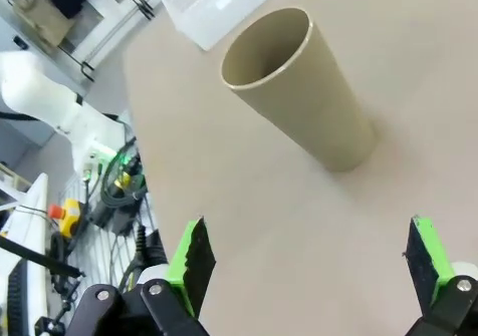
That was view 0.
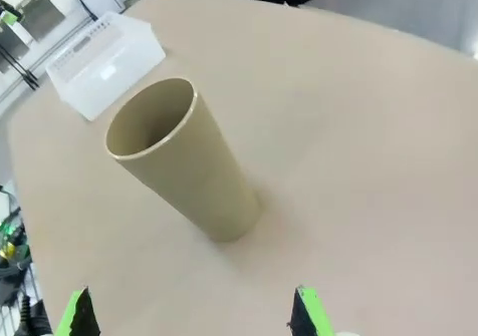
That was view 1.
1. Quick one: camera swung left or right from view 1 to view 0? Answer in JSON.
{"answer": "left"}
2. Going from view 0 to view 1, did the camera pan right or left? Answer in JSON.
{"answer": "right"}
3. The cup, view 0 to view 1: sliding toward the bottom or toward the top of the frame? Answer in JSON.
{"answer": "toward the bottom"}
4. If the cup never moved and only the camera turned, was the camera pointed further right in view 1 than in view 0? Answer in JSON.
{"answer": "yes"}
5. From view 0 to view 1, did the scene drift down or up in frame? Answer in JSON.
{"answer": "down"}
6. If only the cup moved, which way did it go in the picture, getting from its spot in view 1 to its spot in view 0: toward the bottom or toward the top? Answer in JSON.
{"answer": "toward the top"}
